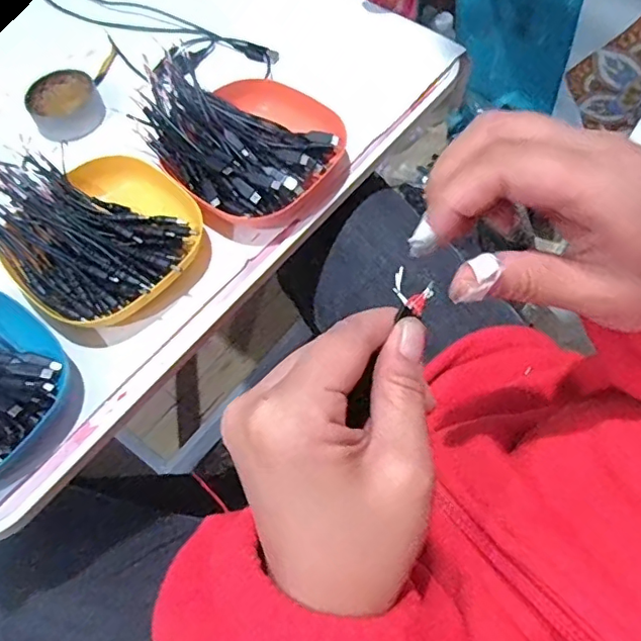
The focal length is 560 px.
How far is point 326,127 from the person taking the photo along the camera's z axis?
1.551 ft

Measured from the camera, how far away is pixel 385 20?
57.3cm

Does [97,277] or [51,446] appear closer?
[51,446]

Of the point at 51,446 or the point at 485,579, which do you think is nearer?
the point at 485,579

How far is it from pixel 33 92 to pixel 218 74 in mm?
169

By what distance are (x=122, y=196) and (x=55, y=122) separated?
0.119 m

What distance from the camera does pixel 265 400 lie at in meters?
0.180

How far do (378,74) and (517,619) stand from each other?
53.6 centimetres

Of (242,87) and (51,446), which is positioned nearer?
(51,446)

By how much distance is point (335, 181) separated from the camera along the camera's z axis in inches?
18.72

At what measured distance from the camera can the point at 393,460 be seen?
185 millimetres

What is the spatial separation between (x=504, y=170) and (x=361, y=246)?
0.994 ft

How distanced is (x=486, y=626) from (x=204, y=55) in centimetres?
54.0

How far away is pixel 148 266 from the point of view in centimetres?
41.5

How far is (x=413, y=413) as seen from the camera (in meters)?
0.197

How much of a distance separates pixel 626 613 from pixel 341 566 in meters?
0.104

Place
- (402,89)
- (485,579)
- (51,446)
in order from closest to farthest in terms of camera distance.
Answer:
(485,579), (51,446), (402,89)

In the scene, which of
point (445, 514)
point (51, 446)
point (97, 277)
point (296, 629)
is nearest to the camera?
point (296, 629)

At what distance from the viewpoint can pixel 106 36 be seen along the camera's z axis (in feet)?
1.898

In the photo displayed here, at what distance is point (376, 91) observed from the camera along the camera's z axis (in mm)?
608

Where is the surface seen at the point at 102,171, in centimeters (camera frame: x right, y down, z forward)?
(-17.7, -12.1, 45.9)

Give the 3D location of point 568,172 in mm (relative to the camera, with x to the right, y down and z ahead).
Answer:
(86, -51, 195)

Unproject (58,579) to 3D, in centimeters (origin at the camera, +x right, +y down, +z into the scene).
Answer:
(-20.4, 20.1, 43.9)
